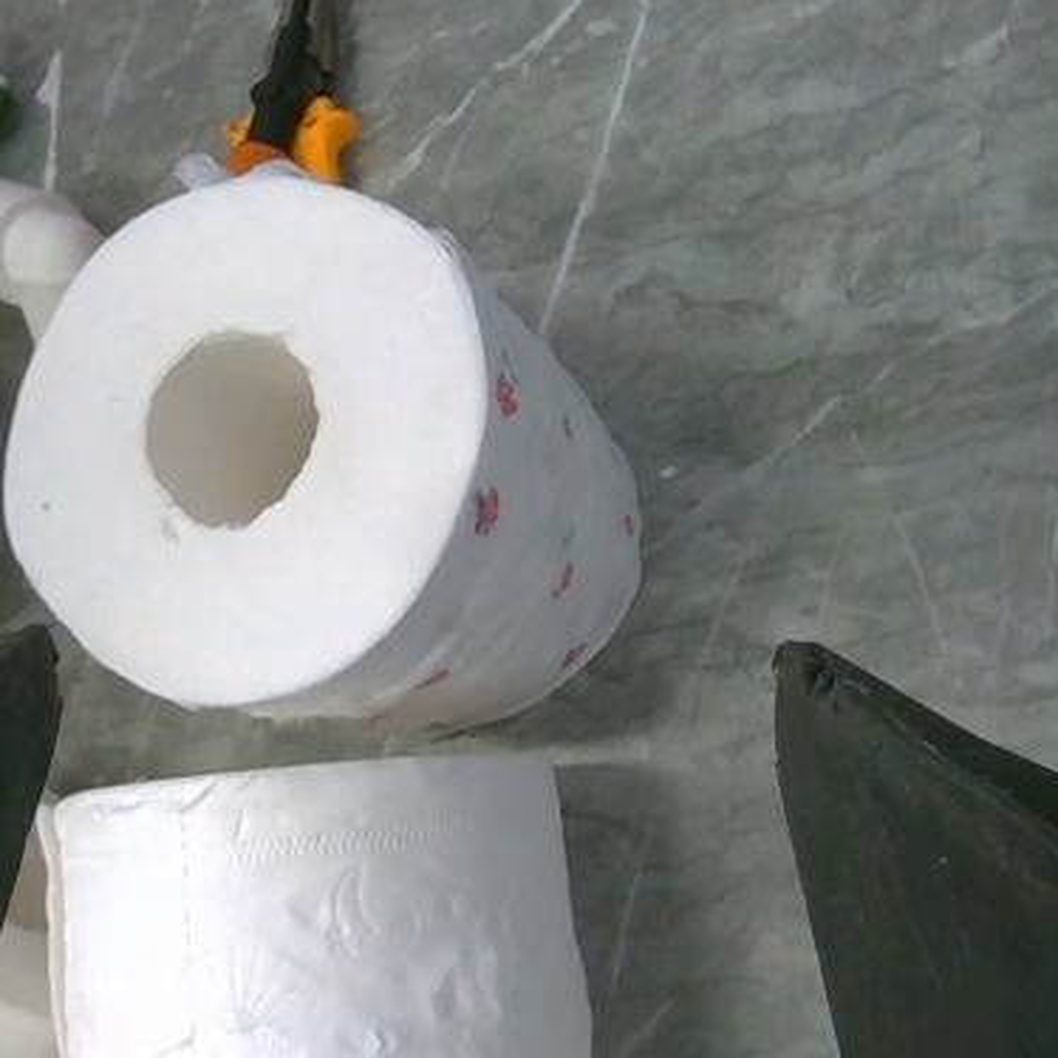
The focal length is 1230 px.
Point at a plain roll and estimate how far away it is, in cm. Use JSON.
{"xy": [318, 954], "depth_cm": 22.4}
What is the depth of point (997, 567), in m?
0.290
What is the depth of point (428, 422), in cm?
22.6
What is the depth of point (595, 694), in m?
0.320
